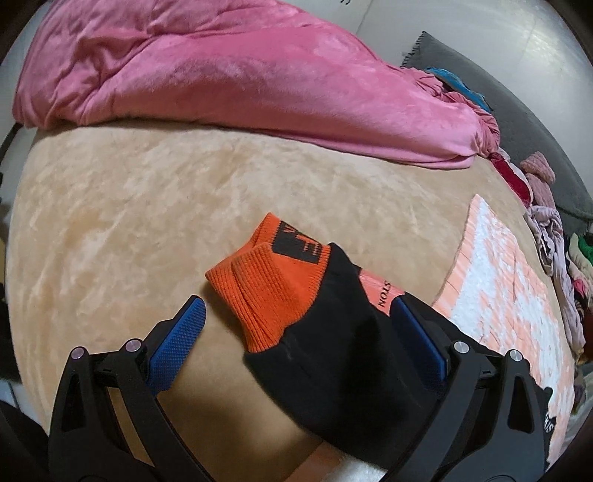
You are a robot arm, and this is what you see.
**Question:** how far pixel (392, 74) from the tan bed cover located at (130, 223)
Use cm.
**Answer:** around 47.2 cm

**Question:** the tan bed cover located at (130, 223) vs pixel (392, 74), which is further away
**Answer:** pixel (392, 74)

**Question:** Which has the larger distance to the camera, pixel (201, 286) or pixel (259, 135)?
**Answer:** pixel (259, 135)

**Question:** Depth reading at pixel (371, 214) in cm?
**Answer:** around 22.2 cm

**Question:** Depth reading at pixel (210, 179) in cm?
**Answer:** around 18.4 cm

